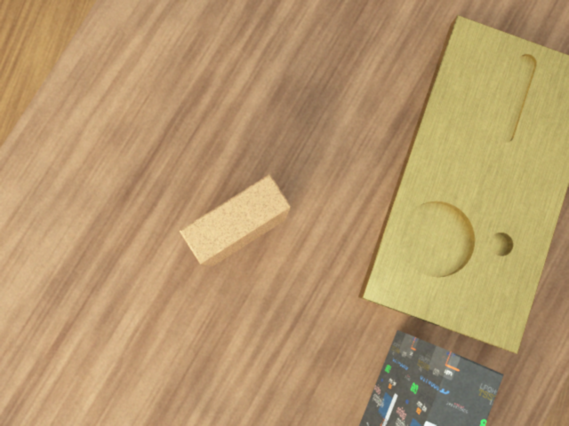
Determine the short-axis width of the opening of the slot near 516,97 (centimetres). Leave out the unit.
1.2
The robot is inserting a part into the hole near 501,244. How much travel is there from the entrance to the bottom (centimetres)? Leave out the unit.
0.8
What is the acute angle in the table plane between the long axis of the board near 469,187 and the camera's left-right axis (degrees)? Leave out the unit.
70
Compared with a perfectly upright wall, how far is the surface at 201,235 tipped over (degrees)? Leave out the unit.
90
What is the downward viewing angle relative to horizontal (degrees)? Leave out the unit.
84
